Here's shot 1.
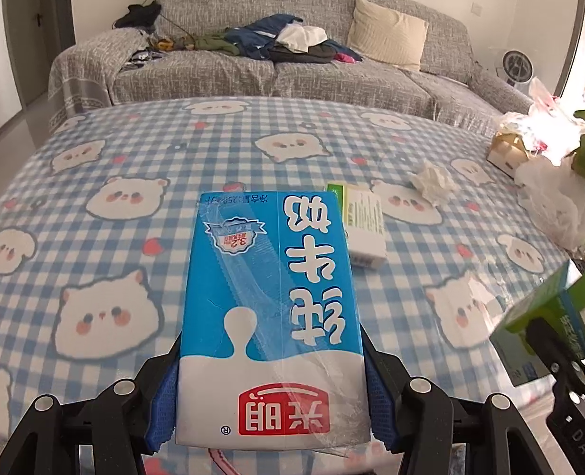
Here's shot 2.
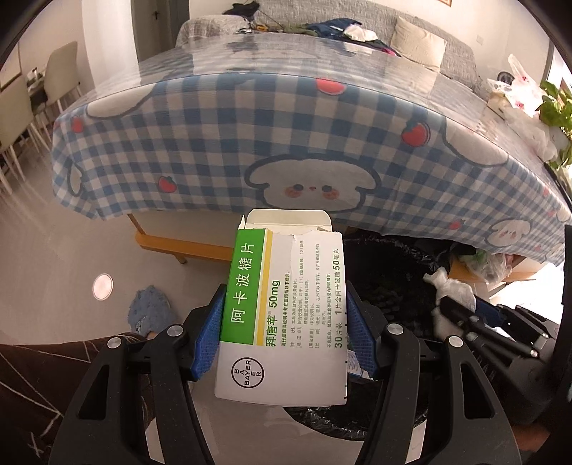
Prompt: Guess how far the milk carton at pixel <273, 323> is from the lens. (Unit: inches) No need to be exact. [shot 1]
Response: 4 inches

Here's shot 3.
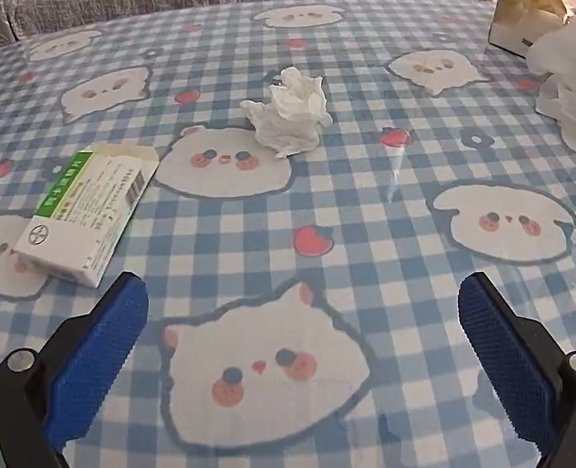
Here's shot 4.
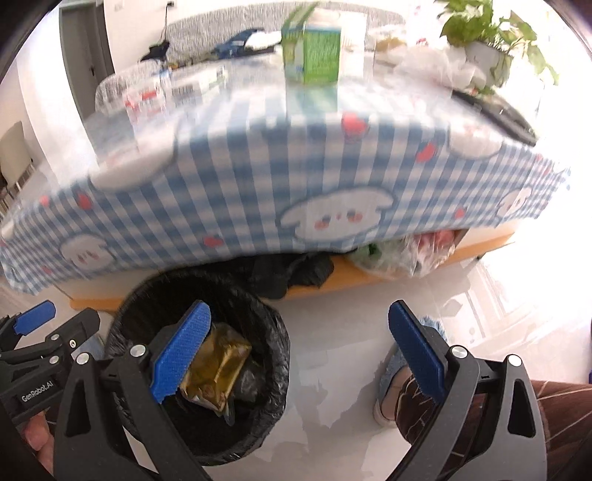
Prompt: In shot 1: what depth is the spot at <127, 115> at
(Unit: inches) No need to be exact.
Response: 18 inches

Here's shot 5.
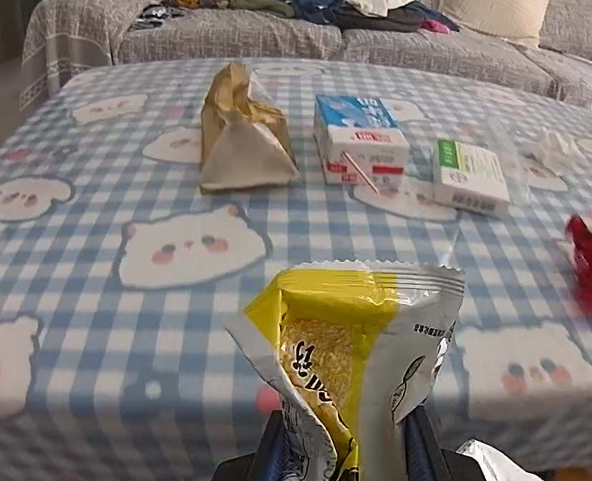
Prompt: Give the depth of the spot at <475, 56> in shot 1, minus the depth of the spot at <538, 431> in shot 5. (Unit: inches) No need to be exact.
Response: 49 inches

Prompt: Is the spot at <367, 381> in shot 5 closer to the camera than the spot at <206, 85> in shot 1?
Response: yes

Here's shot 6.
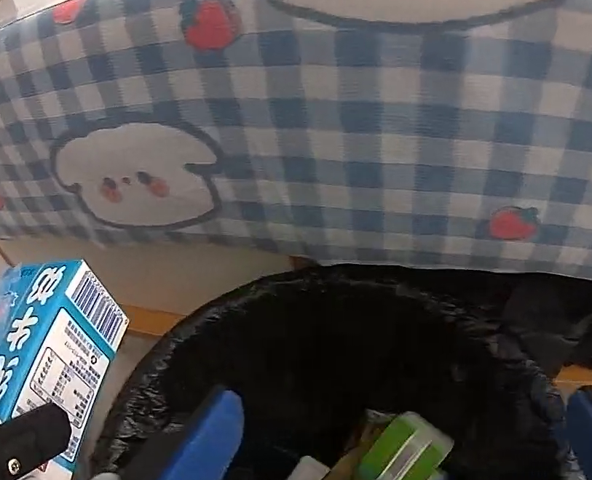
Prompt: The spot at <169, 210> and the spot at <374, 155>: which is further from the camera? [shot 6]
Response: the spot at <169, 210>

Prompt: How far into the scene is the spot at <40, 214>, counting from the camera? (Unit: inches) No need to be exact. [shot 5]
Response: 13 inches

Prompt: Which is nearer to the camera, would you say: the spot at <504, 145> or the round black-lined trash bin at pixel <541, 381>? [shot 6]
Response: the spot at <504, 145>

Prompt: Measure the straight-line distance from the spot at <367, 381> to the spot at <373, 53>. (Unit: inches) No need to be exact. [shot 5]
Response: 46 inches

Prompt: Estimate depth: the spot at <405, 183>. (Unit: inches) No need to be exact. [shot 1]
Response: 15 inches

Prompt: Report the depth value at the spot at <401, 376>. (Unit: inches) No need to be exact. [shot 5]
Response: 4 inches

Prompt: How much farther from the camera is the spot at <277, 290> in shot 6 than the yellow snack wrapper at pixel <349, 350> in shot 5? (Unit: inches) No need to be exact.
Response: 7 inches

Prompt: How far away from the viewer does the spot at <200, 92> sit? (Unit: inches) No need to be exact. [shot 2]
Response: 5 inches

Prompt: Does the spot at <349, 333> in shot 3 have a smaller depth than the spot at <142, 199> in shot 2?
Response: yes

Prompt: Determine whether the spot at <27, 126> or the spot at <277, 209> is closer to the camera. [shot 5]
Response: the spot at <277, 209>

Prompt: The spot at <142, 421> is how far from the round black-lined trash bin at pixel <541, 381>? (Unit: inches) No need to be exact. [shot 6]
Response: 10 inches

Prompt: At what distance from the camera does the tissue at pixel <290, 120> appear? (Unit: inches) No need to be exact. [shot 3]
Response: 11 inches

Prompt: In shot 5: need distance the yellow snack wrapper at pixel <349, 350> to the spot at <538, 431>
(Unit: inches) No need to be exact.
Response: 9 inches

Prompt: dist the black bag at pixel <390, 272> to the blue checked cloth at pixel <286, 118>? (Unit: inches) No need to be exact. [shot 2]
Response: 12 inches

